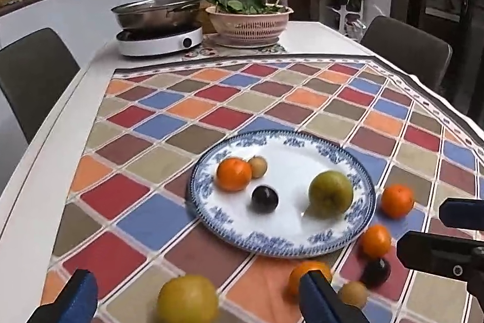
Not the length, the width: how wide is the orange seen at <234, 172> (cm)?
4 centimeters
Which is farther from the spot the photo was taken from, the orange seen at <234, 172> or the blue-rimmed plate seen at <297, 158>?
The blue-rimmed plate
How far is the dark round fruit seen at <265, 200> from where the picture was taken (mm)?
326 millimeters
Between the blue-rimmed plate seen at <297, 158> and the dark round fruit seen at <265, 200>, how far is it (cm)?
11 centimeters
